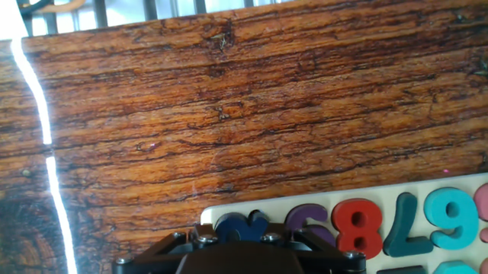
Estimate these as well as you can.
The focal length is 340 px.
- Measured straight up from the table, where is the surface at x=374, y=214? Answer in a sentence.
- It's 17 millimetres up.
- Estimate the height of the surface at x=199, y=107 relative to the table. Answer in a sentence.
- It's 0 millimetres up.
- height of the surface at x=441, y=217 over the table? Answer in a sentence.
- It's 18 millimetres up.
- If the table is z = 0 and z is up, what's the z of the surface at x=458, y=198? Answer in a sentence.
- Its height is 17 millimetres.
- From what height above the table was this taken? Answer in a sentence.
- It's 279 millimetres up.
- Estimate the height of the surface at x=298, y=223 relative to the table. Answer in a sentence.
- Its height is 17 millimetres.
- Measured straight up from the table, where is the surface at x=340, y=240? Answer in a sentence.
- It's 17 millimetres up.
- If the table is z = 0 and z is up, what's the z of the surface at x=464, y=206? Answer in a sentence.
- Its height is 18 millimetres.
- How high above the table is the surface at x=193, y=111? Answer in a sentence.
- Its height is 0 millimetres.
